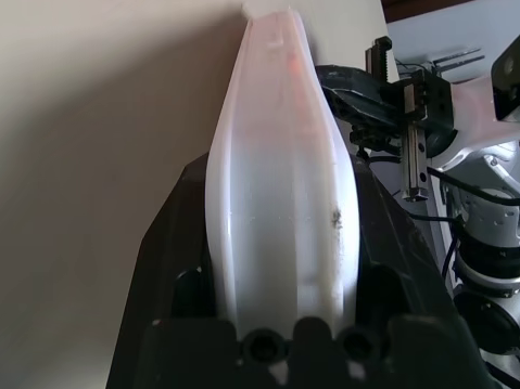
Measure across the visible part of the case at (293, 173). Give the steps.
Actual span ≈ 2.9 cm
Opposite edges: (205, 181), (353, 169)
Span in the image = √((353 - 205)² + (181 - 169)²) = 148 px
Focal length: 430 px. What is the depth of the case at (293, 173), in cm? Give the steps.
Distance from the camera = focal length × actual span / span in the image = 430 × 2.9 / 148 = 8.4 cm
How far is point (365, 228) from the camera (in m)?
0.082
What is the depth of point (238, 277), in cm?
7.9
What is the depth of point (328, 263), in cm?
7.5
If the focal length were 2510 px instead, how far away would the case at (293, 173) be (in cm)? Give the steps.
Distance from the camera = focal length × actual span / span in the image = 2510 × 2.9 / 148 = 49.2 cm
